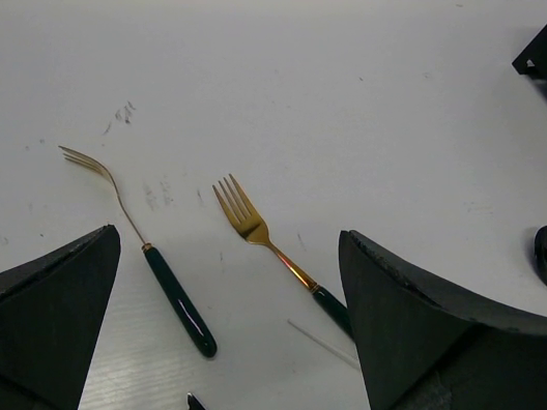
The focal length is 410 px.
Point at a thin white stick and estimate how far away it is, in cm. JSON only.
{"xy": [346, 357], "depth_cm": 27.5}
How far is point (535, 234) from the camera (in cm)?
35.5
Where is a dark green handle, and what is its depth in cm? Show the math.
Location: (193, 321)
Endpoints: (146, 244), (213, 355)
Apparent size = √((213 − 146)² + (355 − 244)²) = 130 px
Real size ≈ 8.8 cm
Distance from the camera = focal length × real size / apparent size = 410 × 8.8 / 130 = 27.8 cm
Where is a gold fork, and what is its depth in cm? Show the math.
Location: (242, 216)
Endpoints: (218, 184), (344, 331)
Apparent size = √((344 − 218)² + (331 − 184)²) = 194 px
Real size ≈ 14.6 cm
Distance from the camera = focal length × real size / apparent size = 410 × 14.6 / 194 = 30.9 cm
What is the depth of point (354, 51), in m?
0.450
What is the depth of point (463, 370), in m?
0.066
